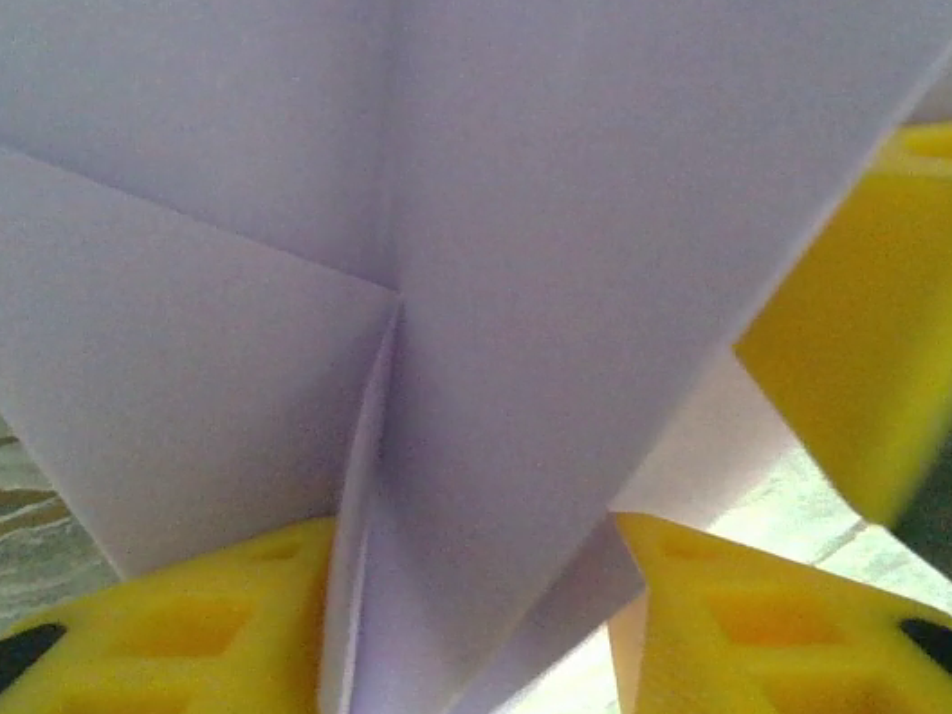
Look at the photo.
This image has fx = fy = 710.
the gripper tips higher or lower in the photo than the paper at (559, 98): Lower
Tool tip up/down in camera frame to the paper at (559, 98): Up
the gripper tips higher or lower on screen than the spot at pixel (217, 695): Higher
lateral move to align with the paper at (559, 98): Right by 7 mm
